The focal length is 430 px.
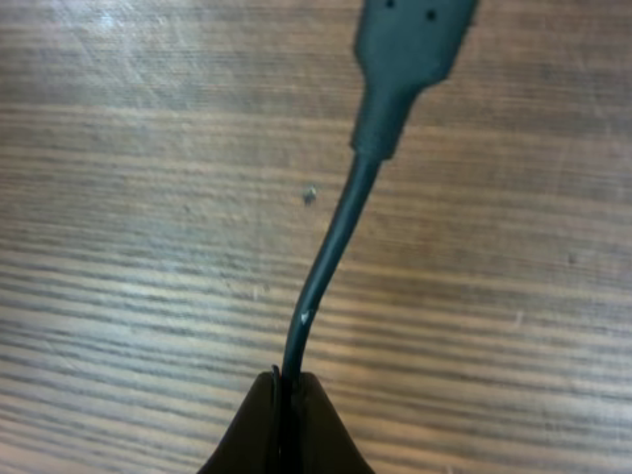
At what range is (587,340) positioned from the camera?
108 millimetres

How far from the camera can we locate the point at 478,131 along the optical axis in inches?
3.77

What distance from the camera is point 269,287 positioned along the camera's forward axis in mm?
120

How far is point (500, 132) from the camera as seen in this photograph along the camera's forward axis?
0.095m

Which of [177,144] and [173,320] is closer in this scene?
[177,144]

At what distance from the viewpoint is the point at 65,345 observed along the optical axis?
145mm

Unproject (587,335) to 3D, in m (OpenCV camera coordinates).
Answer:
(0.066, 0.024, 0.108)

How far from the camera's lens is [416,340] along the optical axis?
0.117 m

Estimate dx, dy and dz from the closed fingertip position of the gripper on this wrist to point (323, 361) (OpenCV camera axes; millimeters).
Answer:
(8, 2, 31)

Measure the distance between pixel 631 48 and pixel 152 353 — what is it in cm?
14.7

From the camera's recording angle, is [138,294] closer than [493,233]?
No

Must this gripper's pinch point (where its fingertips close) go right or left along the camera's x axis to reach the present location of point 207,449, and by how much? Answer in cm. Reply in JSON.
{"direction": "left", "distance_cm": 3.2}

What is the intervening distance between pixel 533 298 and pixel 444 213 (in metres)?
0.031

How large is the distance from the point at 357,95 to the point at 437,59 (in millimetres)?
18

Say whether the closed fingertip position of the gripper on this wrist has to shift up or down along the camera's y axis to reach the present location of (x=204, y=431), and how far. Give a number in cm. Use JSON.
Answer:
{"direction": "down", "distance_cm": 3.3}

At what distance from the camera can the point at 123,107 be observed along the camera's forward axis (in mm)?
109

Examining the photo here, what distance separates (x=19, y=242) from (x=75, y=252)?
0.071 feet

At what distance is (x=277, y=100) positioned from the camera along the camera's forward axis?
10.1 centimetres

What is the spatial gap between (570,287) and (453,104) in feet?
0.170

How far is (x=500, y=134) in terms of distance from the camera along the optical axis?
95 millimetres

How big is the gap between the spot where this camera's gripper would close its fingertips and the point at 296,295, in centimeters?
3.1

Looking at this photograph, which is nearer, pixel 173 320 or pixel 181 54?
pixel 181 54

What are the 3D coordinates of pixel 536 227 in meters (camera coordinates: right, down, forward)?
(0.050, -0.002, 0.101)

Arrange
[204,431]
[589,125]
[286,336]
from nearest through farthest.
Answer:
[589,125] < [286,336] < [204,431]

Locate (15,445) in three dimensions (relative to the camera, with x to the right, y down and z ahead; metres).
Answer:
(-0.128, 0.089, 0.172)

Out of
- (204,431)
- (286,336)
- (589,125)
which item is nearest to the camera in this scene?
(589,125)

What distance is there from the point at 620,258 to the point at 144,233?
12.1 centimetres
